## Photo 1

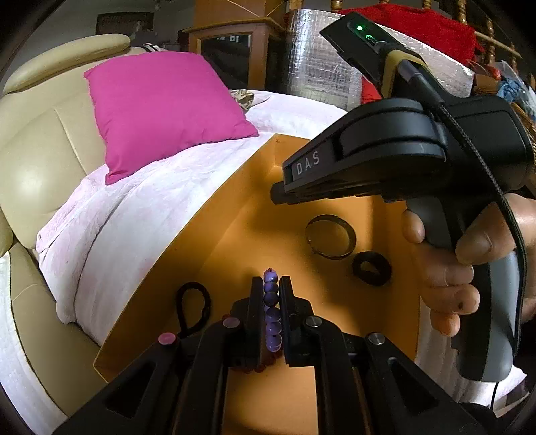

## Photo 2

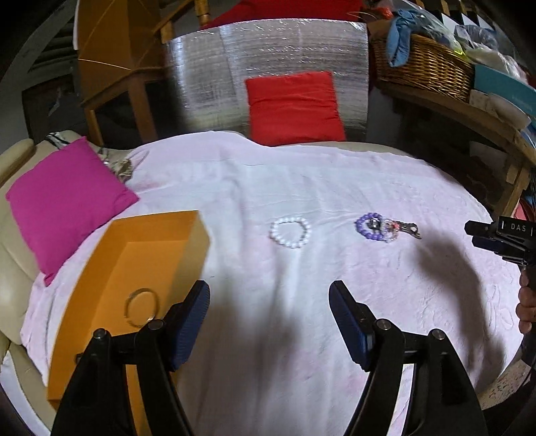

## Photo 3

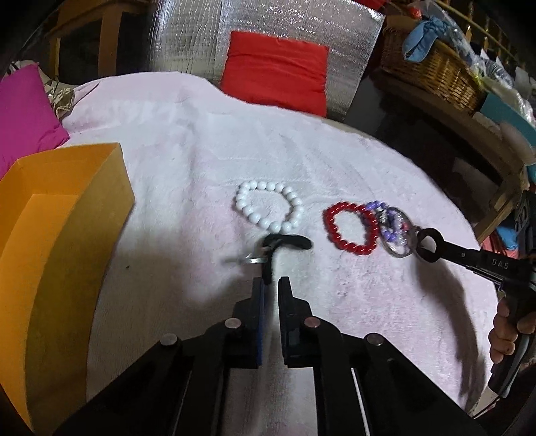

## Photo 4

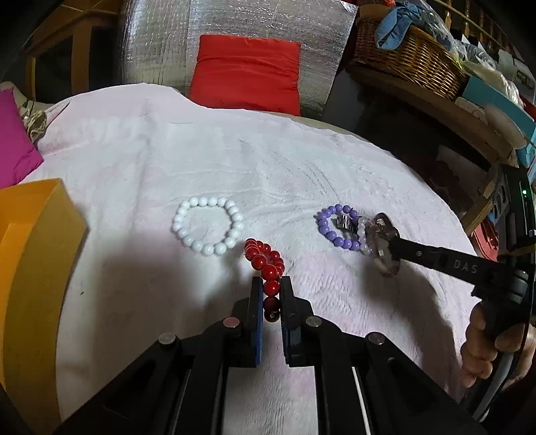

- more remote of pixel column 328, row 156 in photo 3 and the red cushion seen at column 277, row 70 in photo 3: red cushion seen at column 277, row 70 in photo 3
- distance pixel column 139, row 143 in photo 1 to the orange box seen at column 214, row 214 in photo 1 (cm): 28.0
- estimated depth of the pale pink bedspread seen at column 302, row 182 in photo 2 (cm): 44.3
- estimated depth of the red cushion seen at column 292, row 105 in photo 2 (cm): 74.9
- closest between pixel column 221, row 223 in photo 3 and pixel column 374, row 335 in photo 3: pixel column 374, row 335 in photo 3
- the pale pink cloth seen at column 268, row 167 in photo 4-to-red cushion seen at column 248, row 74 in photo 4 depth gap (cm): 29.3
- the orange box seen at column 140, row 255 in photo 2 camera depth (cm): 32.0
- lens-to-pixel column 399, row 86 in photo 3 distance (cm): 52.6
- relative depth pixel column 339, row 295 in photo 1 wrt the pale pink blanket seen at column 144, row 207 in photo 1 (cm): -8.5
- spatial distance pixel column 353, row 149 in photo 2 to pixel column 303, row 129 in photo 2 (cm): 23.2
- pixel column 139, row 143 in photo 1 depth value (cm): 32.3
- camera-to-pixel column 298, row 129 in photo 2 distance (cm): 74.9
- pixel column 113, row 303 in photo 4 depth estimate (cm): 11.7
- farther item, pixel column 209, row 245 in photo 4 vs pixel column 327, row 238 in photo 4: pixel column 327, row 238 in photo 4
